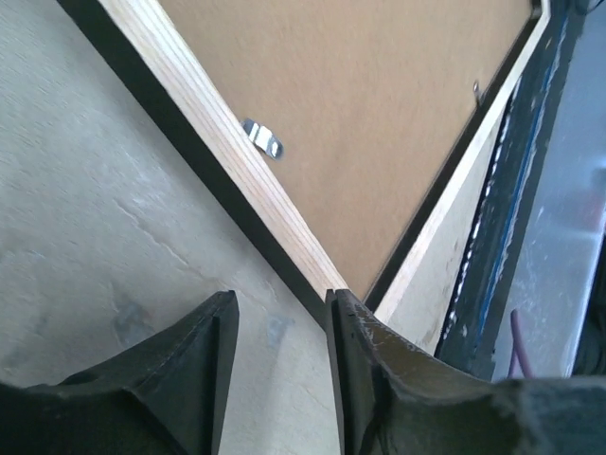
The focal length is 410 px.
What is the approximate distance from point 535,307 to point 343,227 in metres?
0.393

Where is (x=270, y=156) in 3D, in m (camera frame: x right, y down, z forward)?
(-0.013, -0.027, 0.159)

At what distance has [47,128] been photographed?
0.111m

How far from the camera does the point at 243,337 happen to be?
6.78 inches

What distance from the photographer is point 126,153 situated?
12.7 centimetres

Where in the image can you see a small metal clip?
[262,139]

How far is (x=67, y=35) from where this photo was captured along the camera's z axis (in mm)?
112

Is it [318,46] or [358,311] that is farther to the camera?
[318,46]

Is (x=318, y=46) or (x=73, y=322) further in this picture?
(x=318, y=46)

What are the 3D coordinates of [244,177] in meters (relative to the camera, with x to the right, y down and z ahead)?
(-0.020, -0.017, 0.139)

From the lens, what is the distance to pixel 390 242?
0.761 feet

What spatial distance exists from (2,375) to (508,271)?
1.312 ft

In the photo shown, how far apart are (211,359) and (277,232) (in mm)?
63

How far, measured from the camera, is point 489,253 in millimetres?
355

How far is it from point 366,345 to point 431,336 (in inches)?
9.25

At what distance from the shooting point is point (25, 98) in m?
0.107

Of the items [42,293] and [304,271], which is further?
[304,271]

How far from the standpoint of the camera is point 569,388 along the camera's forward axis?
3.2 centimetres
